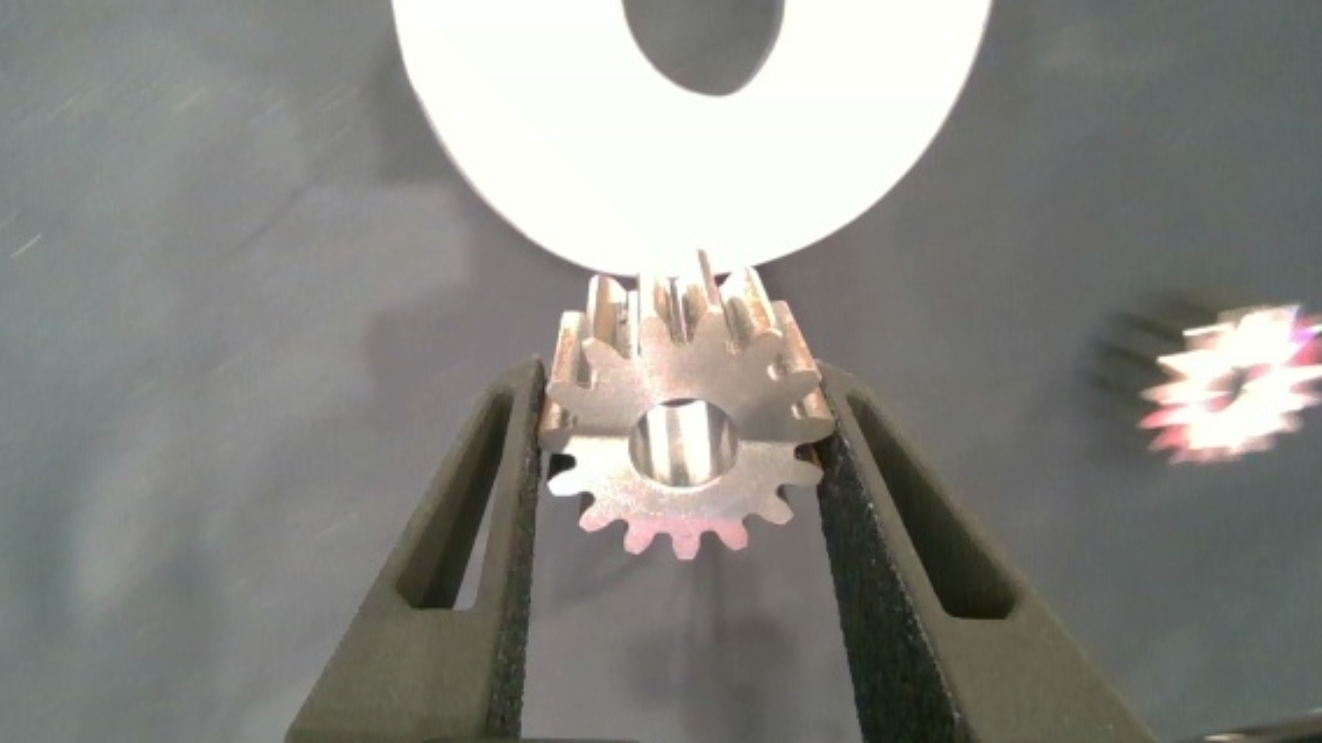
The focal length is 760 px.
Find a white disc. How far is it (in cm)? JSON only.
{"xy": [562, 131], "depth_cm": 18.9}
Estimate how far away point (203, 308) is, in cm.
20.1
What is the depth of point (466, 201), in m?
0.199
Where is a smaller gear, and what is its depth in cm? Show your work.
Pixel: (685, 434)
Opposite edges: (666, 278), (701, 539)
Span in the image = √((701 - 666)² + (539 - 278)²) = 263 px
Physical span ≈ 4.0 cm
Distance = focal length · physical span / span in the image = 760 · 4.0 / 263 = 11.6 cm
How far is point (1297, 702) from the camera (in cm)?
33.1
